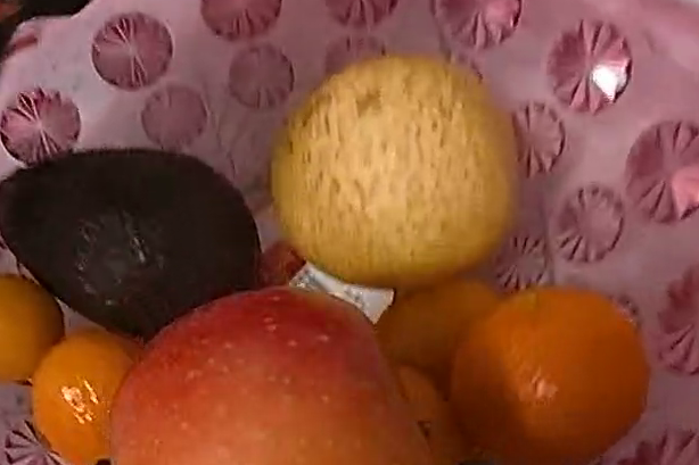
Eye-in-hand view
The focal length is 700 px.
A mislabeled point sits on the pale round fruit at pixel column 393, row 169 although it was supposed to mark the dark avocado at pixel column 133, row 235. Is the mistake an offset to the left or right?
Right.
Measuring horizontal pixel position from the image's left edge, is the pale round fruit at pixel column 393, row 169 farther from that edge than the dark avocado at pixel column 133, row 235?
Yes.
